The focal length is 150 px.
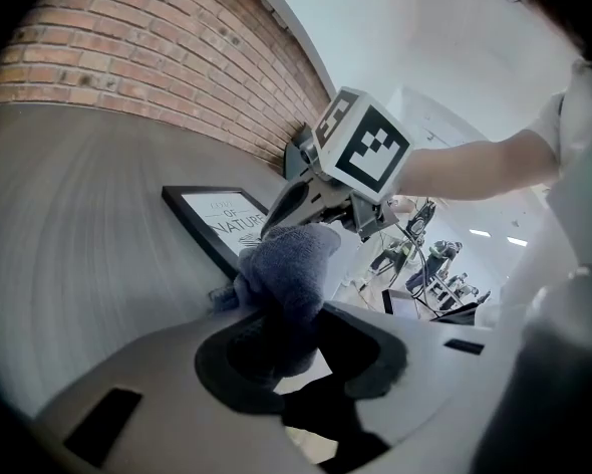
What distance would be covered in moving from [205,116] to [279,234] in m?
0.77

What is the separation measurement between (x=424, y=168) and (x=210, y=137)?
828 millimetres

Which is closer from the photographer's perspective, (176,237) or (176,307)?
(176,307)

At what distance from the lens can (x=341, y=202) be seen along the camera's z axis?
0.12 metres

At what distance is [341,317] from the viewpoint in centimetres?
7.4

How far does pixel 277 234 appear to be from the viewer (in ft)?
0.33

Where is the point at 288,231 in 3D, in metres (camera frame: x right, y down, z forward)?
(-0.005, -0.004, 0.100)

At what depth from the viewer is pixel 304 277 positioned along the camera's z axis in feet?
0.28

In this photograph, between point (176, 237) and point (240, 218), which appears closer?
point (176, 237)

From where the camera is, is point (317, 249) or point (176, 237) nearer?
point (317, 249)

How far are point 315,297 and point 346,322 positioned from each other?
0.02 meters

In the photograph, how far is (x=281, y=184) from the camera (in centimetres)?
57.5

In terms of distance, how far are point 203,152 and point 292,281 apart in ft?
1.56

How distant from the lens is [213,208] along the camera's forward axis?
0.619 ft

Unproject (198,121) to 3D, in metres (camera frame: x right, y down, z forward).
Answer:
(-0.431, -0.503, 0.491)

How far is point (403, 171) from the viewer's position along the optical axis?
140mm

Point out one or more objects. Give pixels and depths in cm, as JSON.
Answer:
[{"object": "blue-grey terry cloth", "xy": [282, 265], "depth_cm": 9.1}]

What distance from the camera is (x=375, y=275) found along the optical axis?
8.748ft
